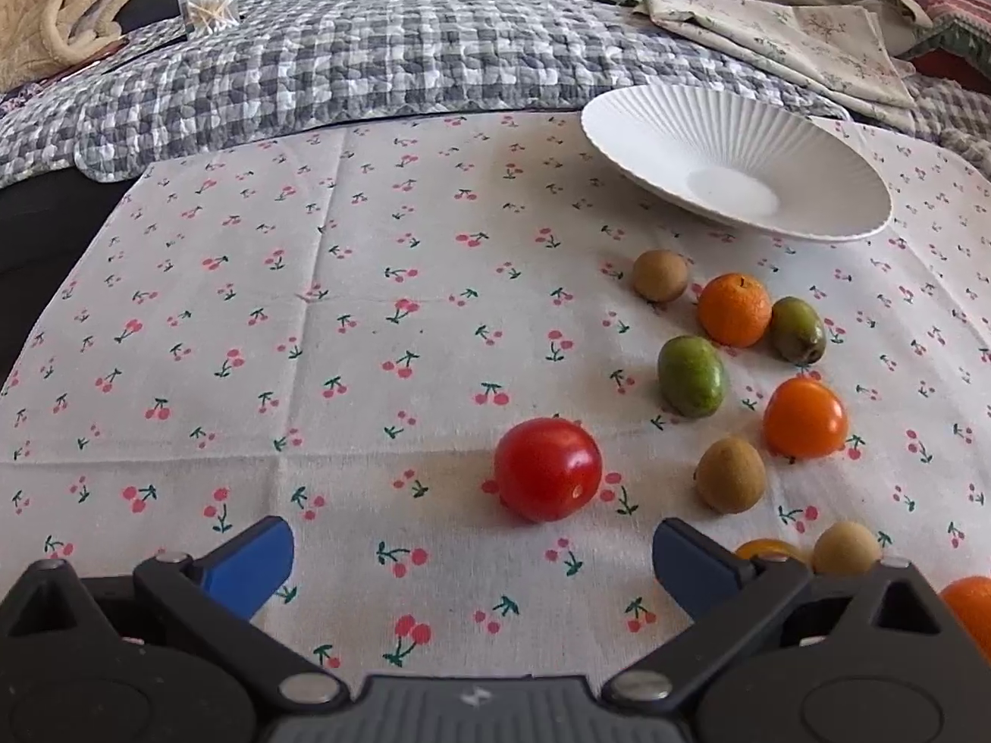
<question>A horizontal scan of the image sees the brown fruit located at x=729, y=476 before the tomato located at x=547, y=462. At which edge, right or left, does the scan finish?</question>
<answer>Left</answer>
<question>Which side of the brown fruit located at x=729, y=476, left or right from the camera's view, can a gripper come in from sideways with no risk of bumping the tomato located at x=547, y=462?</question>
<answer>Right</answer>
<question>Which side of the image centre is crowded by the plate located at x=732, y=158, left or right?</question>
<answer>Right</answer>
